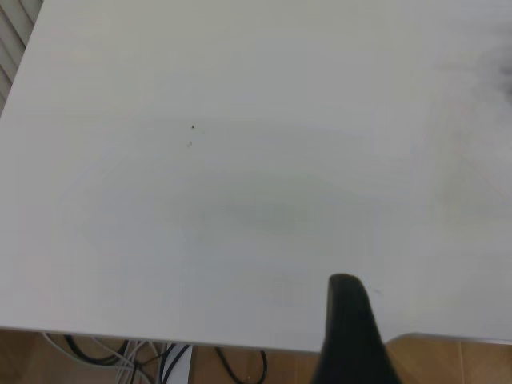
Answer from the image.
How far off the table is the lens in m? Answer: 0.461 m
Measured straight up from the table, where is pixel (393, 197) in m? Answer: 0.000 m
